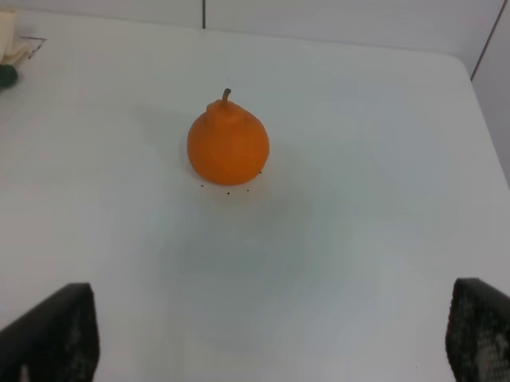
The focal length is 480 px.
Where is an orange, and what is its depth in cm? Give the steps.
Location: (229, 146)
Endpoints: (199, 116), (256, 176)
Span in the image = sqrt((256 - 199)^2 + (176 - 116)^2) = 83 px
Real span ≈ 8.2 cm
Depth = focal length * real span / span in the image = 480 * 8.2 / 83 = 47.4 cm
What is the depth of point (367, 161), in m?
0.537
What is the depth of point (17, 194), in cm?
47.8
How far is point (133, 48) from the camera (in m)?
0.658
